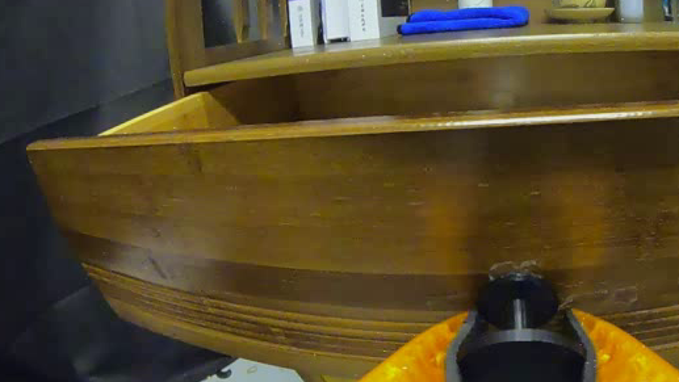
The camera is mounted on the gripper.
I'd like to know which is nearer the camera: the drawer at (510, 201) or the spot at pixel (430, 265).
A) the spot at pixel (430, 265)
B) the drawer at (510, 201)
B) the drawer at (510, 201)

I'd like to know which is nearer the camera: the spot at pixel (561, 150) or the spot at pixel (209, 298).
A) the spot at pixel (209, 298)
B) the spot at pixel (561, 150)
B) the spot at pixel (561, 150)

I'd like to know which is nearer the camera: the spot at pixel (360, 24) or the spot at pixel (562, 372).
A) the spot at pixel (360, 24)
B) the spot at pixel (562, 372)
B) the spot at pixel (562, 372)

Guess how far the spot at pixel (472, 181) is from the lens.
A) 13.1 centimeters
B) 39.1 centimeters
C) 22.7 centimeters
A) 13.1 centimeters

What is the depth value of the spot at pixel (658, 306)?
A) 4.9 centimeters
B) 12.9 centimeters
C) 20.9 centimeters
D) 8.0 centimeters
B) 12.9 centimeters

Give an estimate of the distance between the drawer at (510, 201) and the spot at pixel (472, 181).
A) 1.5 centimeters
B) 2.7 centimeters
A) 1.5 centimeters

